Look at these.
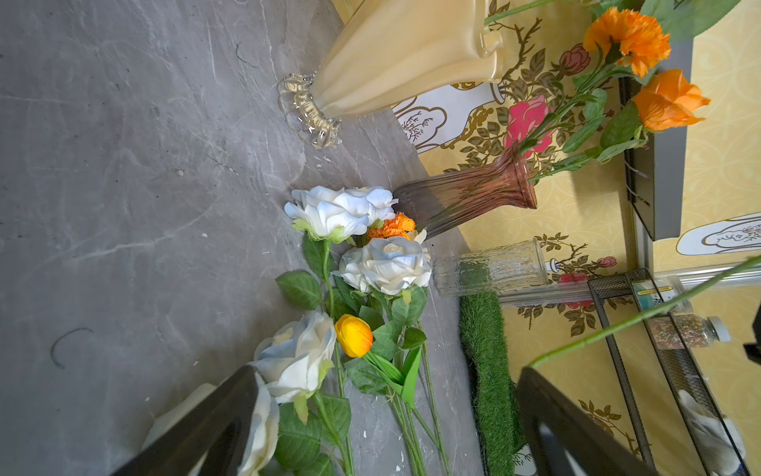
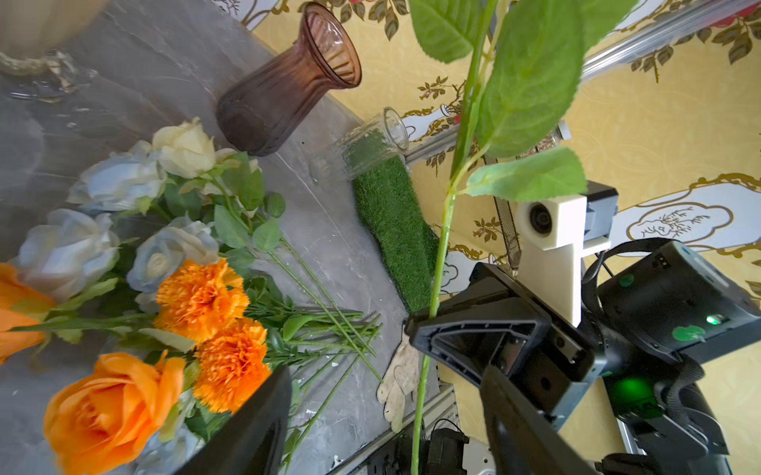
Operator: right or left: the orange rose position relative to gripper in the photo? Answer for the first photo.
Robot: Right.
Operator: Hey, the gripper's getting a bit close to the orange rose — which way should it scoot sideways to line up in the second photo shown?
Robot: Left.
